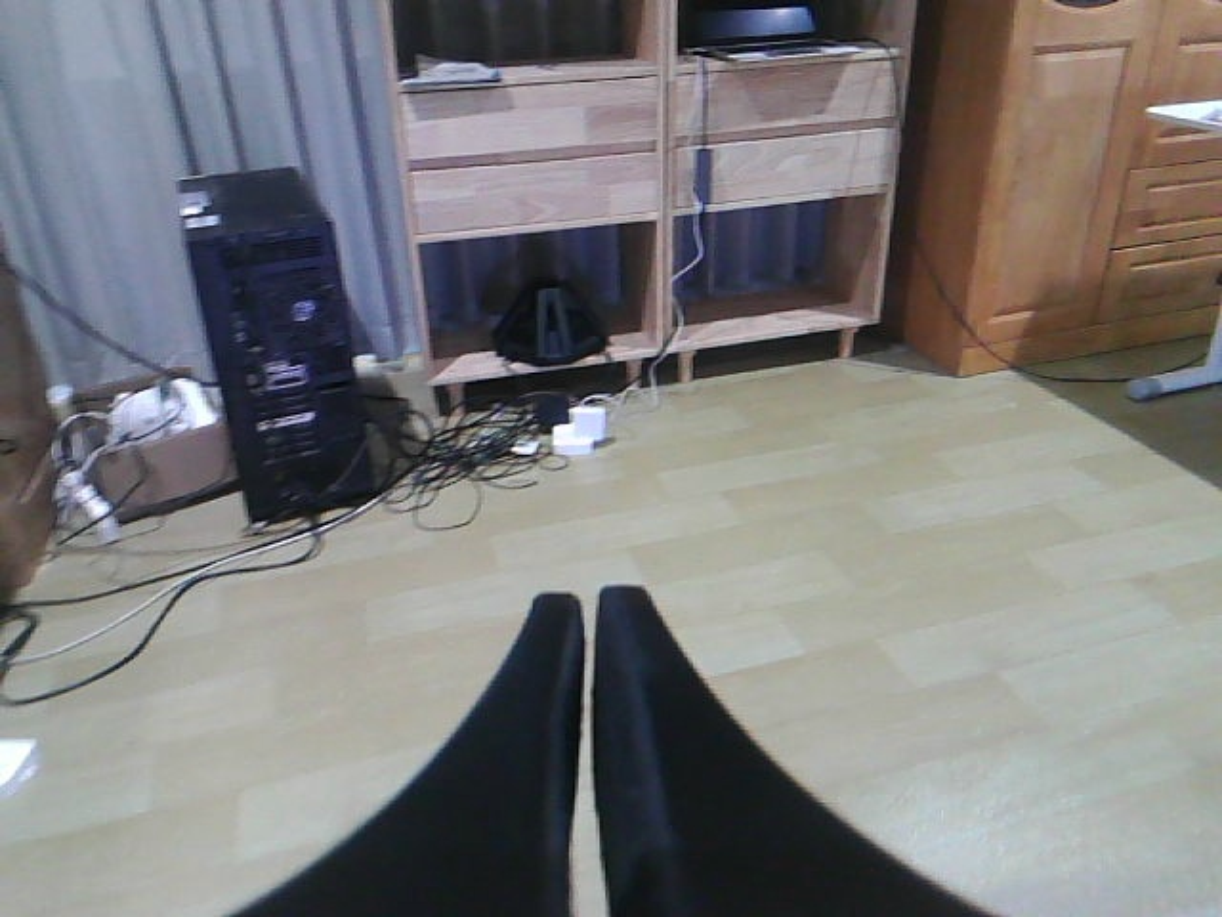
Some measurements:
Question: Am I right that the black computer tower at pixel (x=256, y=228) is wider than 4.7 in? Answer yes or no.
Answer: yes

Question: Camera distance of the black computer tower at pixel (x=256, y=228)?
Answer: Somewhere near 165.2 cm.

